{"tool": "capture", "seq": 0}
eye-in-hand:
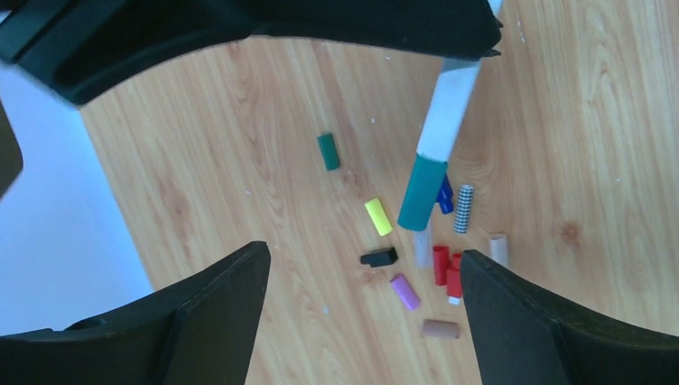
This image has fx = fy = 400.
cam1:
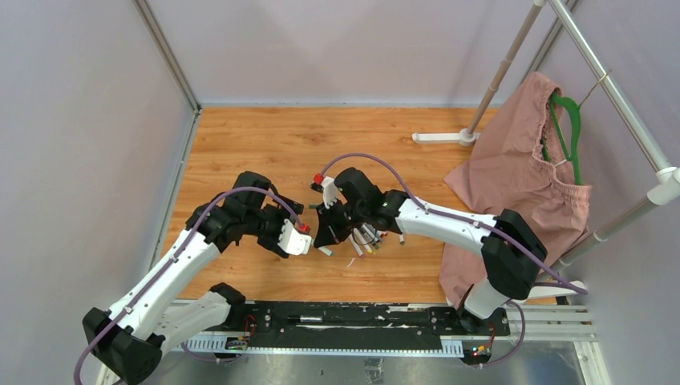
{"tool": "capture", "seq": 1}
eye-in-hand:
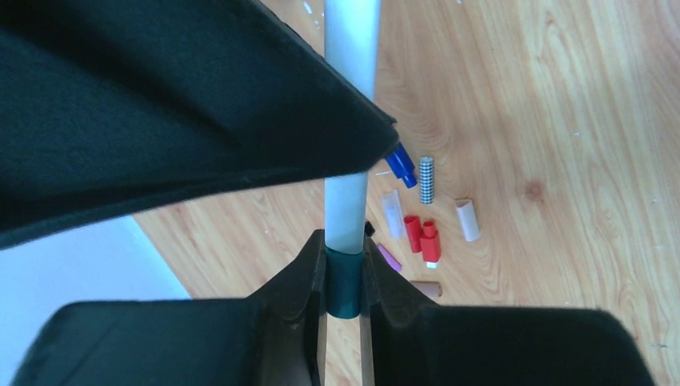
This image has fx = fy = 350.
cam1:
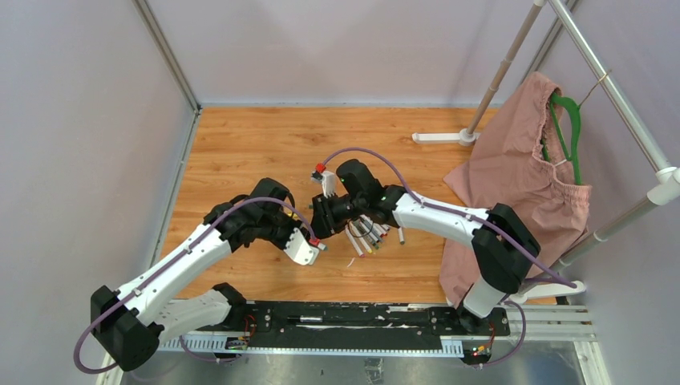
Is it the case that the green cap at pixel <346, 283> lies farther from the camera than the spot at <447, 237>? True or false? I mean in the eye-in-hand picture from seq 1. false
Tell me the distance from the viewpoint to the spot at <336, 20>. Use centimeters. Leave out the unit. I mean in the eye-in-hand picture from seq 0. 10.3
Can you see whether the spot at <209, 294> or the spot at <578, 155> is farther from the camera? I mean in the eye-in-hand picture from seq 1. spot at <209, 294>
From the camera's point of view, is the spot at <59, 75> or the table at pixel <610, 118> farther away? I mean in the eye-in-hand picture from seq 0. table at pixel <610, 118>
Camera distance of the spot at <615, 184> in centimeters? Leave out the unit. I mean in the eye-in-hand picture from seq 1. 20.0
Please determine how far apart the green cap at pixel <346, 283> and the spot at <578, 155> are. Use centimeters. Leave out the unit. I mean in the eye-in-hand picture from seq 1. 17.0
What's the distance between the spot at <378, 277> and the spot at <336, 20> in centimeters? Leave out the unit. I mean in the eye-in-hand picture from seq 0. 27.8
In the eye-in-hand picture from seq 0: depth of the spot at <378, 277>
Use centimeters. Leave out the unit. 35.2
